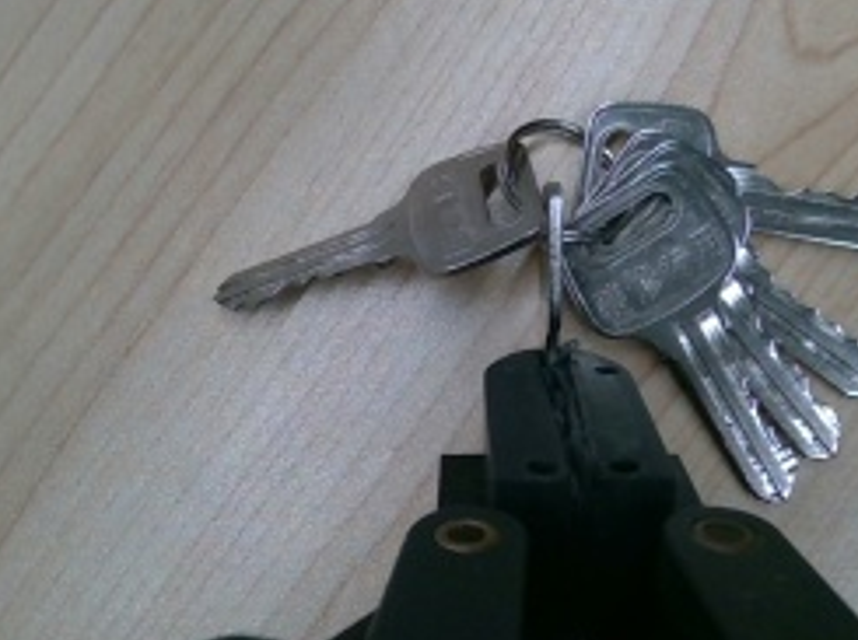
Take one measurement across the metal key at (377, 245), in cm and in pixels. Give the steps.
Physical size ≈ 5.1 cm
Edge pixels: (225, 306), (534, 183)
Apparent size = sqrt((534 - 225)^2 + (306 - 183)^2) = 333 px
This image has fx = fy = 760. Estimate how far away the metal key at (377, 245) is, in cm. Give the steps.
Distance = focal length * physical size / apparent size = 760 * 5.1 / 333 = 11.6 cm
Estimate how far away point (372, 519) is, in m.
0.116
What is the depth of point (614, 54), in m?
0.117
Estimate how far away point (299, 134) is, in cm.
11.9
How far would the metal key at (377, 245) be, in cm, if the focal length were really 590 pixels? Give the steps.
Distance = focal length * physical size / apparent size = 590 * 5.1 / 333 = 9.0 cm
